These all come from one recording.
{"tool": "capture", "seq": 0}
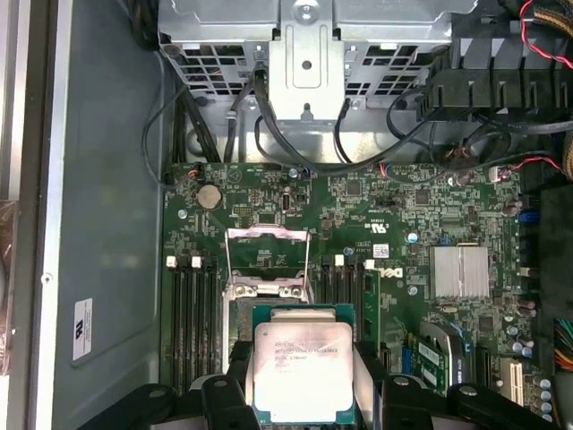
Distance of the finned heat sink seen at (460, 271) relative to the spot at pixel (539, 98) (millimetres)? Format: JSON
{"value_mm": 137}
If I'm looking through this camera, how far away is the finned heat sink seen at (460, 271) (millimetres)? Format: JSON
{"value_mm": 287}
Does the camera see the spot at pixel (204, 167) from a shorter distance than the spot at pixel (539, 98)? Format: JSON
{"value": false}
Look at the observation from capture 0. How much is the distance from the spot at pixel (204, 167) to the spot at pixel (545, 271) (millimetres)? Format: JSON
{"value_mm": 284}
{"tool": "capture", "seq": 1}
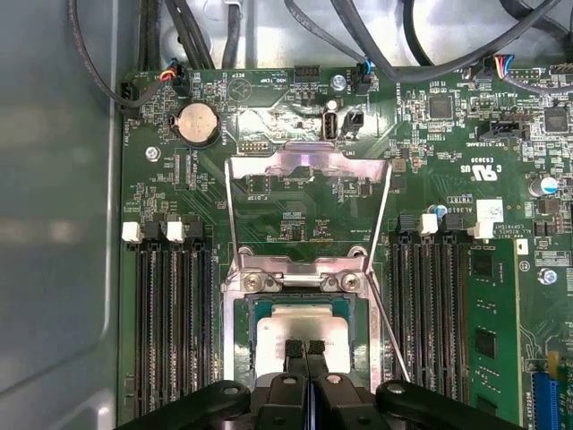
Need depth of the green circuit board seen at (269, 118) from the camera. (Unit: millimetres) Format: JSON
{"value_mm": 180}
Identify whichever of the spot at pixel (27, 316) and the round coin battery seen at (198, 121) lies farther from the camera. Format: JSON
{"value": "round coin battery seen at (198, 121)"}
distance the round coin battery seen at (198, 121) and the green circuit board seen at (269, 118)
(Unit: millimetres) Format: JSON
{"value_mm": 35}
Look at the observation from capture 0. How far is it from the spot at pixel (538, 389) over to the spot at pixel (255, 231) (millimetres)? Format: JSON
{"value_mm": 264}
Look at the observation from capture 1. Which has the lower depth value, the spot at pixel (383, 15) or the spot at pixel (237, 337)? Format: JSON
{"value": "spot at pixel (237, 337)"}
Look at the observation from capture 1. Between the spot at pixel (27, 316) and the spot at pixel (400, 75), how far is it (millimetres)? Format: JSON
{"value_mm": 179}
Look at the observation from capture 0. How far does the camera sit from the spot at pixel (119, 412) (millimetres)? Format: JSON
{"value_mm": 96}
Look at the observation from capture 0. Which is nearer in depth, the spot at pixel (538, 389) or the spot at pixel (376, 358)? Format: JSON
{"value": "spot at pixel (376, 358)"}
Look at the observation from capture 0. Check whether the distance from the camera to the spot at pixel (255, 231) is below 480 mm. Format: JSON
{"value": true}
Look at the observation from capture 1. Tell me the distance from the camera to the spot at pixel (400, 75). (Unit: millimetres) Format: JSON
{"value_mm": 166}
